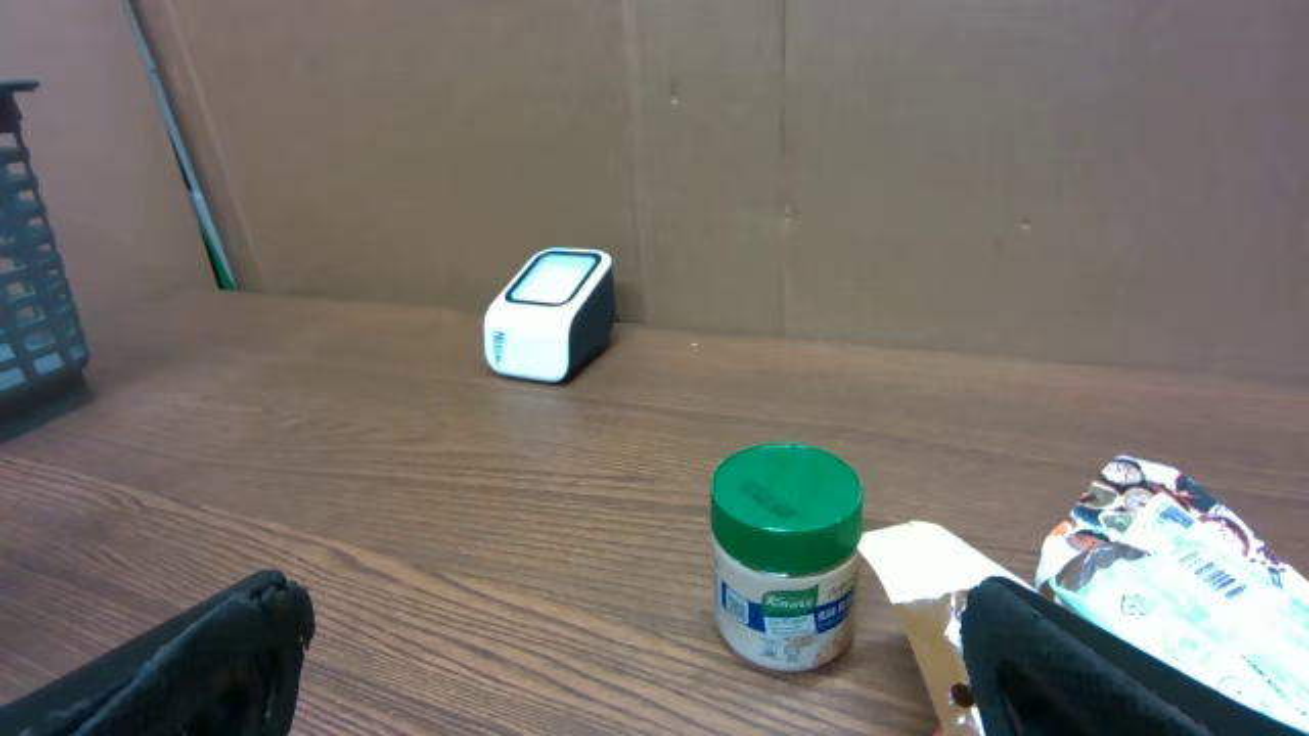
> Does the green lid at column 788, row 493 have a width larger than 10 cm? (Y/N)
N.
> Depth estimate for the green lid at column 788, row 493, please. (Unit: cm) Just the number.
28.4
